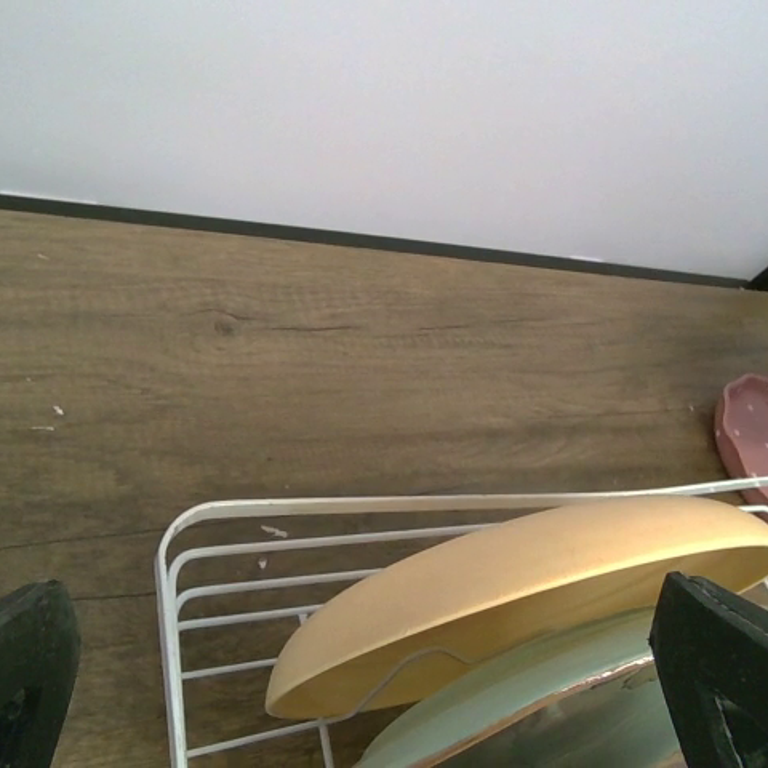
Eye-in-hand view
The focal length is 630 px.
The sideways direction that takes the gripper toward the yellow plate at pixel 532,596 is right.
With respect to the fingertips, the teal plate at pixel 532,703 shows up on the right side of the frame.
